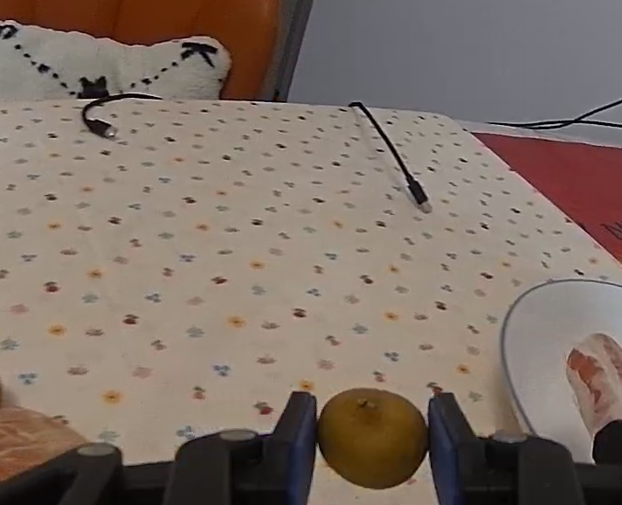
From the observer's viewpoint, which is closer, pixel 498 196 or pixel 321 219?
pixel 321 219

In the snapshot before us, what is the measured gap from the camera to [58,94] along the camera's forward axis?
0.763 metres

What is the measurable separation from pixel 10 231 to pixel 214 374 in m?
0.149

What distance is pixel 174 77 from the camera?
791 millimetres

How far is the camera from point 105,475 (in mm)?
91

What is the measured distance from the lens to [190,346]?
0.296 m

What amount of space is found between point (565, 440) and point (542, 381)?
0.037 meters

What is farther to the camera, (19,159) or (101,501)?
(19,159)

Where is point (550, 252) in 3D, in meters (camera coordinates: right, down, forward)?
(0.180, 0.000, 0.468)

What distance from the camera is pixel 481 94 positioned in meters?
1.271

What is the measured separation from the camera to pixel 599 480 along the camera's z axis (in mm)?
93

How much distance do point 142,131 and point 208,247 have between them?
157mm

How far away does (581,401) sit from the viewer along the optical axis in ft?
0.686

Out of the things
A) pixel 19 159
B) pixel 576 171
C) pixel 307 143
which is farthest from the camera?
pixel 576 171

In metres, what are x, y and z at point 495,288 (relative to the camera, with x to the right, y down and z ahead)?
(0.118, 0.023, 0.405)

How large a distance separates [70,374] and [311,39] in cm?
172.2

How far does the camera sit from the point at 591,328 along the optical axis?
1.154ft

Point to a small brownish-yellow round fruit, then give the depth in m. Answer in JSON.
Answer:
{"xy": [371, 438], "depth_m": 0.143}
